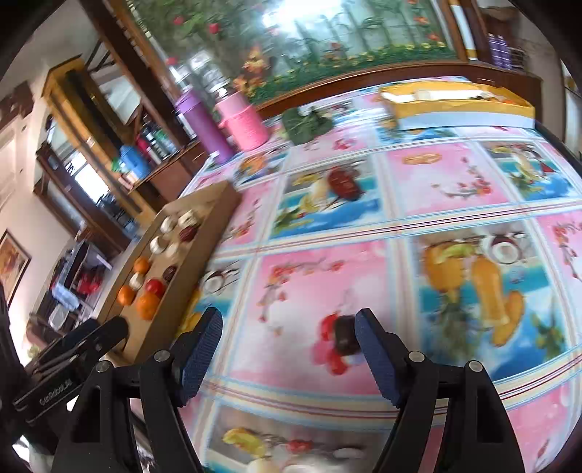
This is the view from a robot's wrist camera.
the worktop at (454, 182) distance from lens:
17.9 cm
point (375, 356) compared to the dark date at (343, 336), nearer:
Point (375, 356)
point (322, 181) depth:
27.6 cm
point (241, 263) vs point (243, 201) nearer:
Point (241, 263)
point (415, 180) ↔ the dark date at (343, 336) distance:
18.5 cm
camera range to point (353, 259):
18.3 cm
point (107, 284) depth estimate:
259.9 cm
